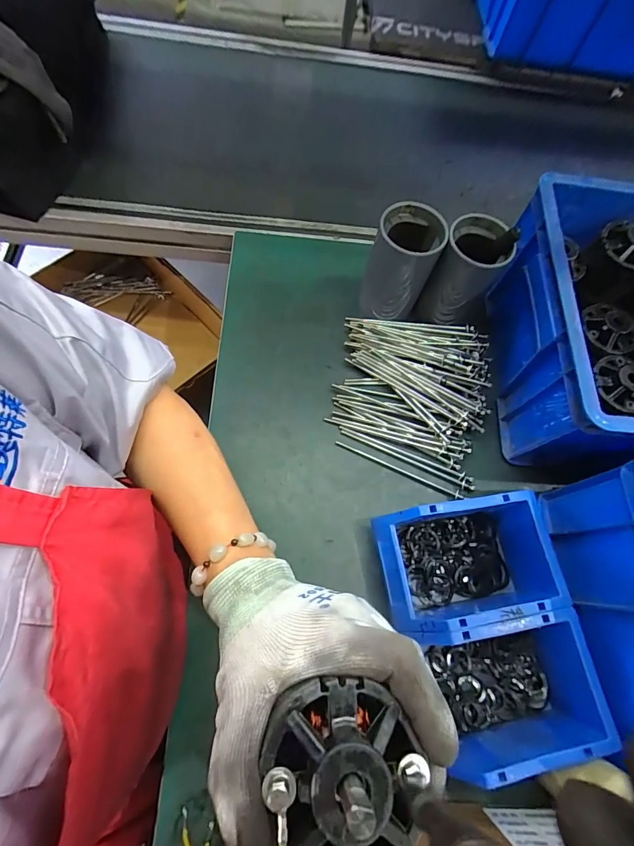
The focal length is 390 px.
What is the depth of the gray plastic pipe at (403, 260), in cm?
47.3
